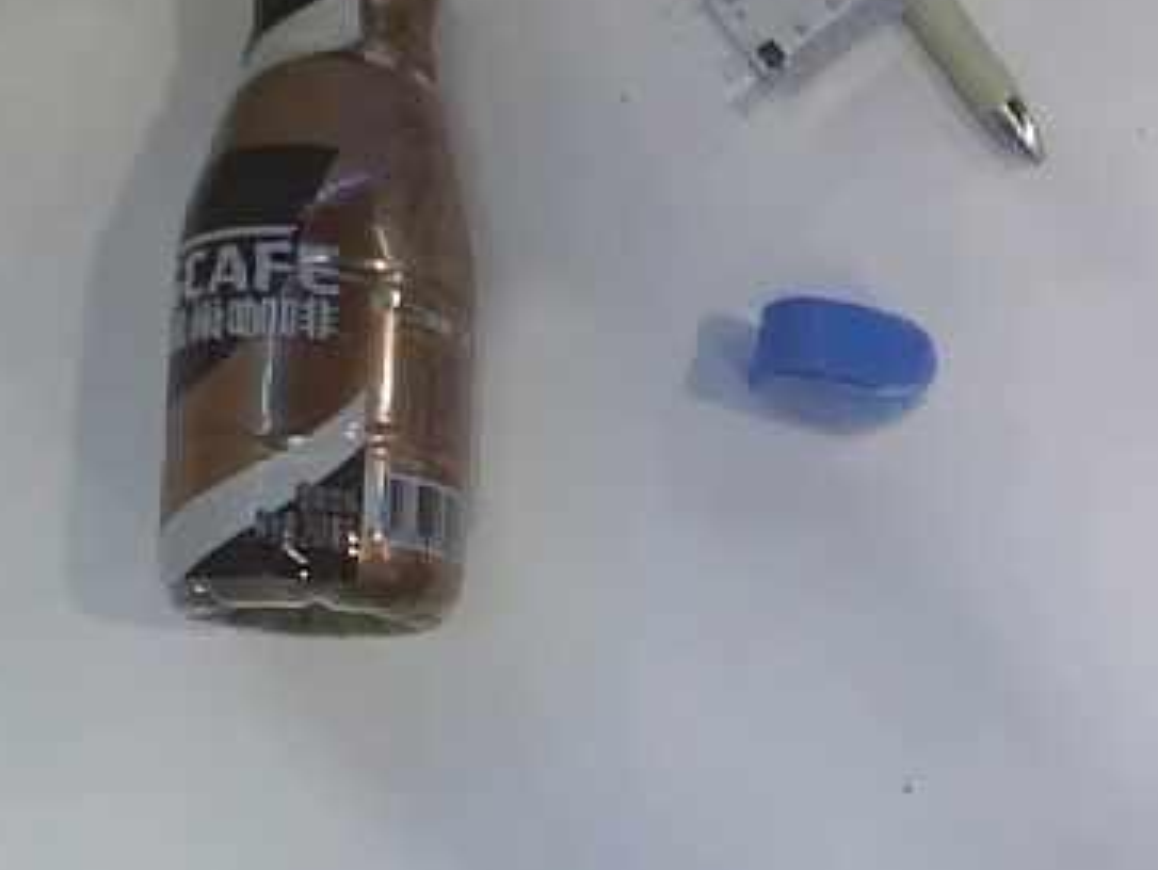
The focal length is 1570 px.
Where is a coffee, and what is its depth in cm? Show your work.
Position in the image: (315, 337)
Endpoints: (173, 282), (474, 297)
Size in pixels = √((474 − 173)² + (297 − 282)²) = 301 px
Physical size ≈ 5.7 cm
Distance from the camera = focal length × physical size / size in pixels = 1570 × 5.7 / 301 = 29.7 cm
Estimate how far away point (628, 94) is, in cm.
36.6
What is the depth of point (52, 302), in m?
0.338
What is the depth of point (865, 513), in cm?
37.1
